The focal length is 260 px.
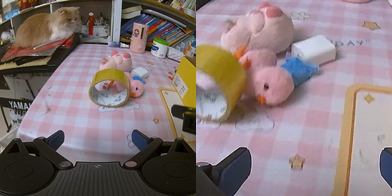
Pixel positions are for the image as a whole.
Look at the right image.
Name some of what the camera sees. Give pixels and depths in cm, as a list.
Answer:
- pink chick toy (271, 83): 29.3 cm
- pink paw plush (262, 28): 34.7 cm
- white block (313, 49): 36.4 cm

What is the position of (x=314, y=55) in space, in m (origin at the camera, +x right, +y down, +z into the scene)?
(0.028, -0.059, 0.357)

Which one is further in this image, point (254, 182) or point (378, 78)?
point (378, 78)

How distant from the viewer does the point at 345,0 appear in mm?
555

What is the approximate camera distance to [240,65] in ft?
0.921

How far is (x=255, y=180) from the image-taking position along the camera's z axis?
244 mm

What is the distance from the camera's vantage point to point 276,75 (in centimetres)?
29.6

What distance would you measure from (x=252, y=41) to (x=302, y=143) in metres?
0.163

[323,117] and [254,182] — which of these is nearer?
[254,182]

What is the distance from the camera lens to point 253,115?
12.08 inches

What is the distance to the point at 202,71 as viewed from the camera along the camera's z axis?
9.81 inches

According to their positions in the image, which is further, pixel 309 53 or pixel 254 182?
pixel 309 53

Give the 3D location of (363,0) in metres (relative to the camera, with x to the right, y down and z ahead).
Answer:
(0.153, -0.220, 0.542)

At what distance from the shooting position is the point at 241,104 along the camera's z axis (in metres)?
0.322

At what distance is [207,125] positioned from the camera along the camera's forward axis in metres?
0.296

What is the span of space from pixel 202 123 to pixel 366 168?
0.195m

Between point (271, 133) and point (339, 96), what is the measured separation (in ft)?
0.332

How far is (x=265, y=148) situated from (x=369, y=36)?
0.285 m
